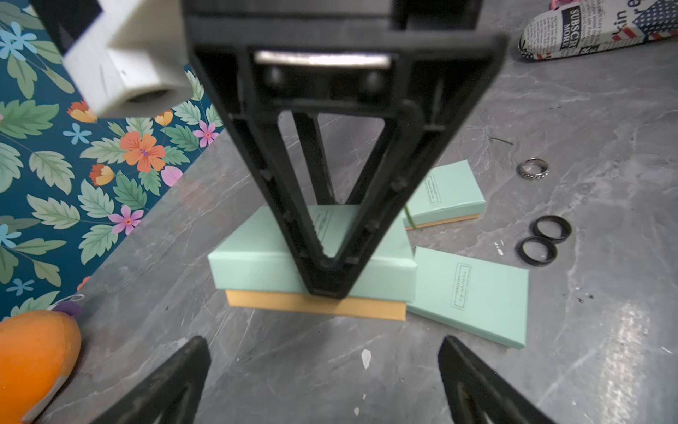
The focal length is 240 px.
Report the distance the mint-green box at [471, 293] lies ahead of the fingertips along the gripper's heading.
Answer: That'd be 7.1 cm.
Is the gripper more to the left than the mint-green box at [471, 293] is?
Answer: Yes.
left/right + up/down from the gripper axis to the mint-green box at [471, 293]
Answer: Move 10.8 cm to the right and 4.3 cm down.
